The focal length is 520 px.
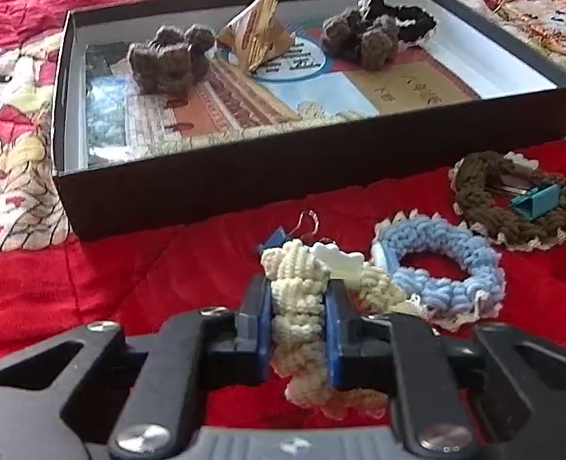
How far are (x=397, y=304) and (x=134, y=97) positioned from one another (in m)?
0.238

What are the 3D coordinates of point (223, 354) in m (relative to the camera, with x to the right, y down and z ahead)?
(-0.012, 0.025, 0.102)

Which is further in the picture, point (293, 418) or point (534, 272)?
point (534, 272)

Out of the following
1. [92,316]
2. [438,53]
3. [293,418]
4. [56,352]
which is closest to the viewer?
[56,352]

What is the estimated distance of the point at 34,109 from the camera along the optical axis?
31.1 centimetres

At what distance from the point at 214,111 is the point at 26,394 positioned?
261 mm

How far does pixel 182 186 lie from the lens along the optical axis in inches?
9.22

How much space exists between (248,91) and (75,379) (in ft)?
0.917

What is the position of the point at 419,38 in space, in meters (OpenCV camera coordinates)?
(0.110, -0.153, 0.385)

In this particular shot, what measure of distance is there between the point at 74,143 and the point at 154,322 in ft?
0.412

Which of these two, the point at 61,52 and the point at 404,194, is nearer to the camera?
the point at 404,194

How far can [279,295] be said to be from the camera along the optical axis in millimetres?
146

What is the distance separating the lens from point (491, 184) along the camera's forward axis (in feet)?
0.862

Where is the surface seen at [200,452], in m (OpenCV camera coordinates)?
(-0.010, 0.029, 0.061)

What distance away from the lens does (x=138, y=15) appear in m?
0.372

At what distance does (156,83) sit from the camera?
1.040ft

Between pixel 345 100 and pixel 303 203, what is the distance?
0.101 m

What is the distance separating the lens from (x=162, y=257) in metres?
0.233

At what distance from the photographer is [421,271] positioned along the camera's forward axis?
20.5 cm

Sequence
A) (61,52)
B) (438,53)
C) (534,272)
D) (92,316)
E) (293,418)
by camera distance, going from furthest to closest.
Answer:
(438,53) → (61,52) → (534,272) → (92,316) → (293,418)

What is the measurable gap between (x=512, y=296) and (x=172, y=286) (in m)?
0.151

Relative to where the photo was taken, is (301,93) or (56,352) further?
(301,93)

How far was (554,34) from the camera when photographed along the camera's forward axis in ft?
1.468
